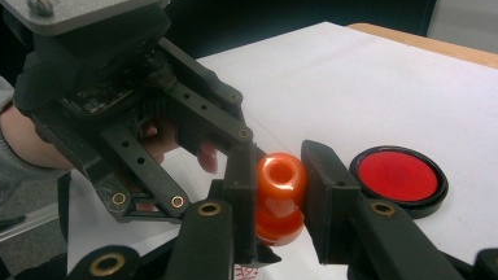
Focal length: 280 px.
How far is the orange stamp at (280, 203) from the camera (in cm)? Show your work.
Physical size: about 3.2 cm
Opposite edges: (279, 246), (282, 154)
Apparent size = sqrt((282 - 279)^2 + (246 - 154)^2) = 92 px
Distance = focal length * physical size / apparent size = 280 * 3.2 / 92 = 9.7 cm
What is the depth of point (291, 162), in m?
0.095
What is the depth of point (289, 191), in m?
0.091
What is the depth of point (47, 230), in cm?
116.8
